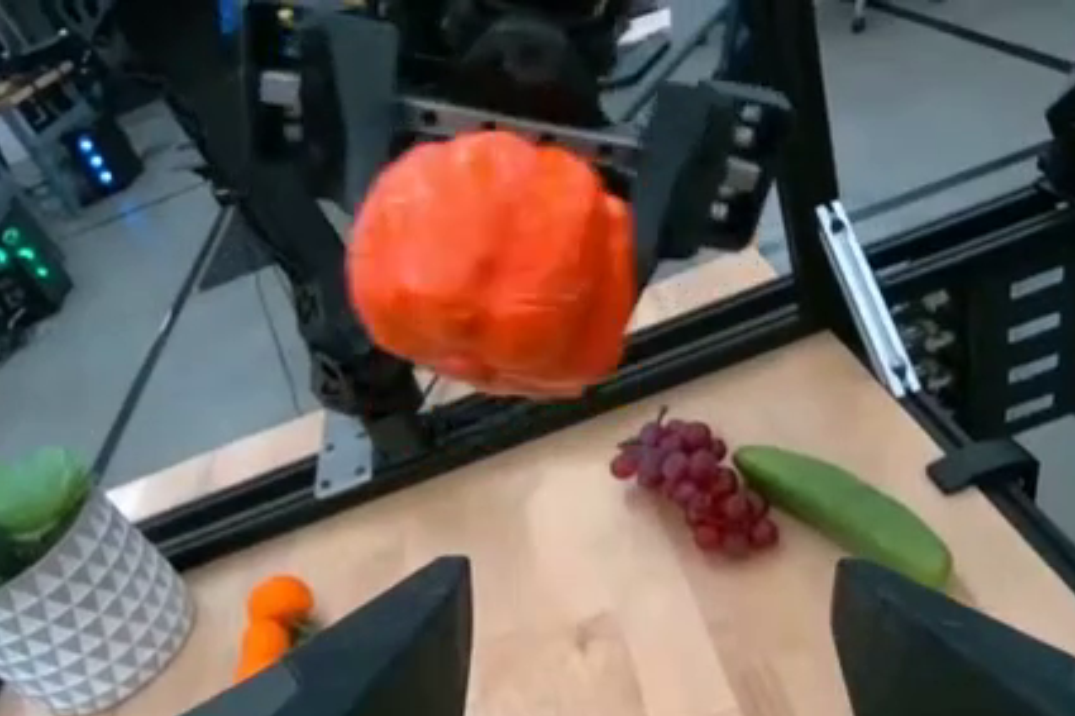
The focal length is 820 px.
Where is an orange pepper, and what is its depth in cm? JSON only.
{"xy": [489, 251], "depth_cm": 19.4}
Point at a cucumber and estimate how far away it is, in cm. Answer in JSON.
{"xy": [805, 484], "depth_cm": 50.4}
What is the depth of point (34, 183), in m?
4.949
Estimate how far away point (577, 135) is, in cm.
27.7
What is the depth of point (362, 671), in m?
0.073
